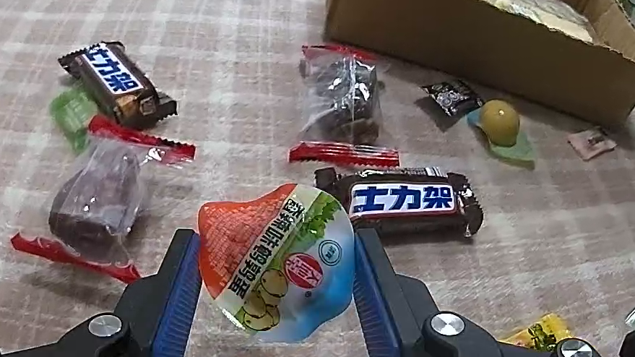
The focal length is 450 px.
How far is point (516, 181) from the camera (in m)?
0.232
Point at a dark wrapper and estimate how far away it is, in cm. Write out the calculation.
Position in the image: (411, 199)
Endpoints: (398, 233), (399, 169)
Apparent size = √((399 − 398)² + (233 − 169)²) = 64 px
True size ≈ 3.0 cm
Distance = focal length × true size ÷ apparent size = 450 × 3.0 ÷ 64 = 21.1 cm
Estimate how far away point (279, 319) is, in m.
0.108
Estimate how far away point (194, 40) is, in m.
0.285
